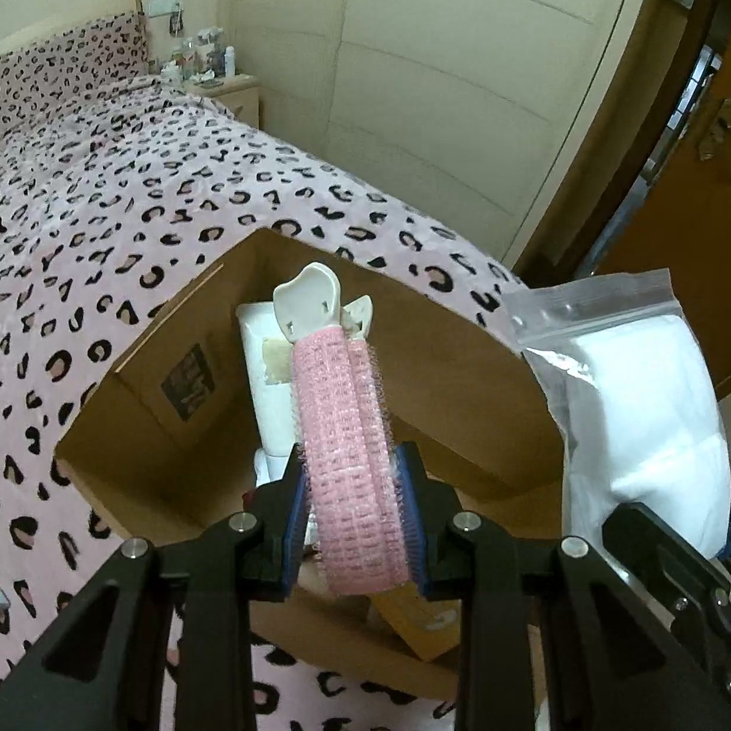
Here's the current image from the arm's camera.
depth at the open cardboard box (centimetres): 17.9
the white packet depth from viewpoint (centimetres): 7.7
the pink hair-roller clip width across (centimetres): 2.6
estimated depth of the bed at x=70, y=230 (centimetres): 38.8
